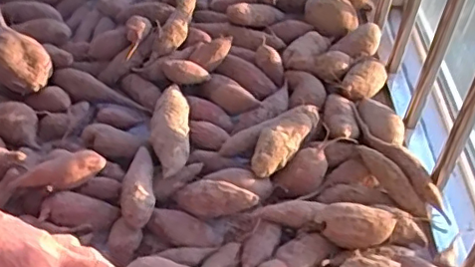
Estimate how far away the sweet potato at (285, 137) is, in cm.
72.2
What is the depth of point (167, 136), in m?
0.70
